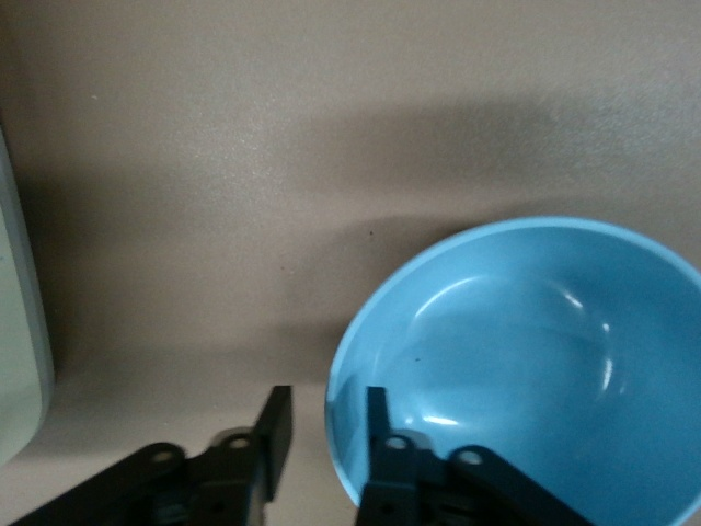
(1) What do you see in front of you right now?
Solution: I see a shiny blue bowl on a beige-grey surface, with my black gripper fingers at the bottom of the view and the edge of a pale, rounded object on the left.
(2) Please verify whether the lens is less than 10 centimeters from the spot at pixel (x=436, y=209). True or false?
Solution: False.
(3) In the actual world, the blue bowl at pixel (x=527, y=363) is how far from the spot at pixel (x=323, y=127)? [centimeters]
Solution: Measured point to point, the blue bowl at pixel (x=527, y=363) and the spot at pixel (x=323, y=127) are 12.8 centimeters apart.
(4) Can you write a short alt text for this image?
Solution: A black gripper reaches over the rim of an empty blue bowl on a plain, pale surface.
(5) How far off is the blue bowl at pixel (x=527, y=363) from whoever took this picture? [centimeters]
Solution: The blue bowl at pixel (x=527, y=363) sits 17.7 centimeters from the camera.
